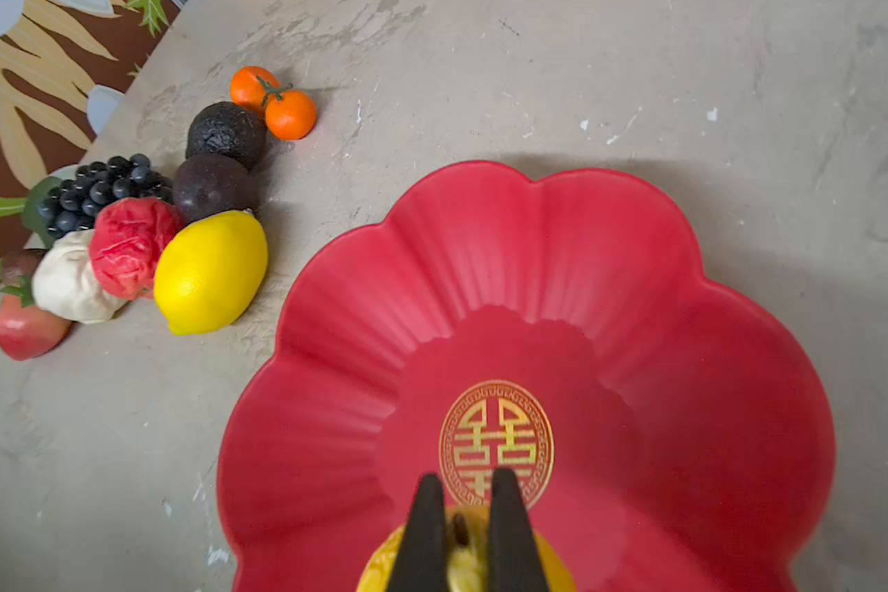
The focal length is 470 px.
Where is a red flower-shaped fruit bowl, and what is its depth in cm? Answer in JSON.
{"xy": [514, 327], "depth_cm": 25.5}
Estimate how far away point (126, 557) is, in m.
0.294
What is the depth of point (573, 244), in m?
0.233
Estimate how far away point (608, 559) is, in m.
0.192
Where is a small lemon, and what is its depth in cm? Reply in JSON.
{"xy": [215, 258], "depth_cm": 31.0}
